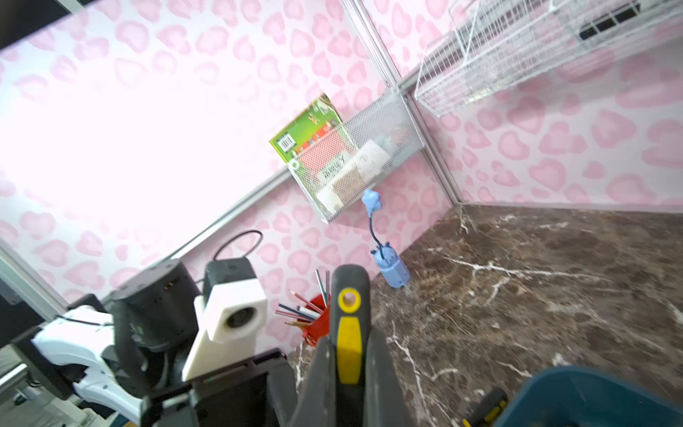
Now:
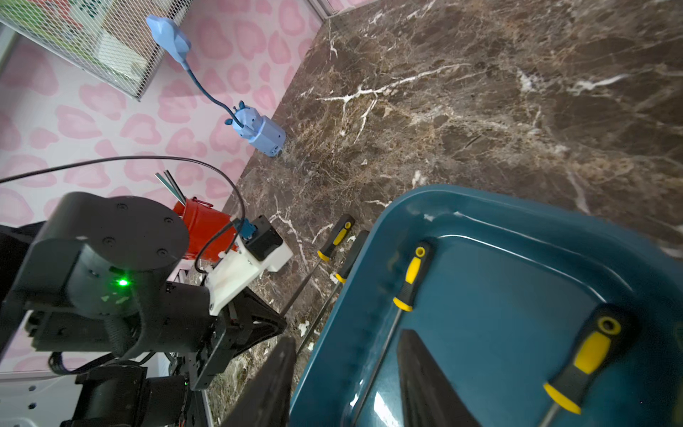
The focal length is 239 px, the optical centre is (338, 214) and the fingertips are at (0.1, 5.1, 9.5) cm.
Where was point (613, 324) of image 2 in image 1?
out of view
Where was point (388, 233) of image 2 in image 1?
[538, 399]
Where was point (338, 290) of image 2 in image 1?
out of view
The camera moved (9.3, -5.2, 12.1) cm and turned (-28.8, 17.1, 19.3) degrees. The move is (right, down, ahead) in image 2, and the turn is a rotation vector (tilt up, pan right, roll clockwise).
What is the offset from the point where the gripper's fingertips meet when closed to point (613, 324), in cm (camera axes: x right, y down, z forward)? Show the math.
Match in image 1: out of view, so can't triangulate
Depth ≈ 13.3 cm
Right of the camera ≈ 15.3 cm
Down from the camera ≈ 5.7 cm
From the fingertips = (right, down, depth) − fingertips = (15.3, 5.7, 13.3) − (0.1, 5.1, 9.5) = (15.2, 0.6, 3.8) cm
Between the fingers? no
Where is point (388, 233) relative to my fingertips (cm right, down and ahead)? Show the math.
Match in image 1: (538, 399)
Lens distortion: small
With the camera's turn undone = (538, 399) rotated by (28.8, -17.1, -19.3) degrees = (438, 197)
Shift in x = 438 − 388 = 50 px
Pixels from centre = 438 − 338 = 100 px
Depth = (focal length × move right − pixels from centre × move ahead) ÷ shift = (239 × 9.3 − 100 × 12.1) ÷ 50 = (2222.7 − 1210) ÷ 50 = 1012.7 ÷ 50 = 20.3 cm
Right of the camera = (x − centre x) × depth ÷ focal length = (388 − 338) × 20.3 ÷ 239 = 4.2 cm
Down from the camera = (y − centre y) × depth ÷ focal length = (233 − 214) × 20.3 ÷ 239 = 1.6 cm
From the fingertips = (right, down, depth) − fingertips = (4.2, 1.6, 20.3) − (0.1, 5.1, 9.5) = (4.1, -3.5, 10.8) cm
Between the fingers? no
